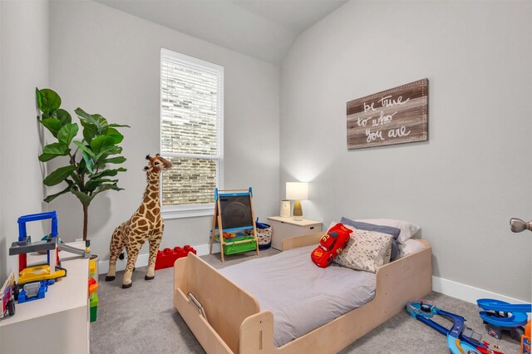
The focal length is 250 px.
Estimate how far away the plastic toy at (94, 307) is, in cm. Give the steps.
Endpoints: (94, 292), (94, 321)
Physical span ≈ 20.8 cm
Span in pixels = 321 - 292 = 29 px
Depth = focal length · physical span / span in pixels = 250 · 20.8 / 29 = 179.3 cm
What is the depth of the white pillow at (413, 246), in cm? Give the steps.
Endpoints: (400, 253), (425, 244)
Physical span ≈ 24.2 cm
Span in pixels = √((425 - 400)² + (253 - 244)²) = 27 px
Depth = focal length · physical span / span in pixels = 250 · 24.2 / 27 = 224.1 cm
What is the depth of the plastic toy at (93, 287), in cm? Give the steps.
Endpoints: (90, 277), (90, 295)
Physical span ≈ 12.0 cm
Span in pixels = 295 - 277 = 18 px
Depth = focal length · physical span / span in pixels = 250 · 12.0 / 18 = 166.7 cm
